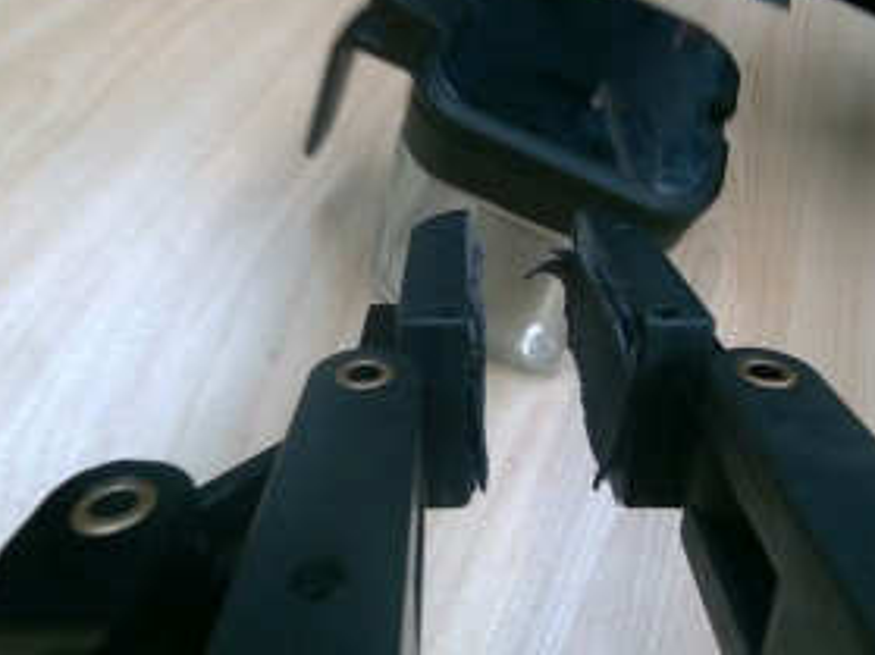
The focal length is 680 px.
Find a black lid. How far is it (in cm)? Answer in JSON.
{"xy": [572, 104], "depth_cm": 15.3}
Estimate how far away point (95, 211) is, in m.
0.210
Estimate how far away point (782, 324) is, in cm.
25.1
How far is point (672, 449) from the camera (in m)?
0.081
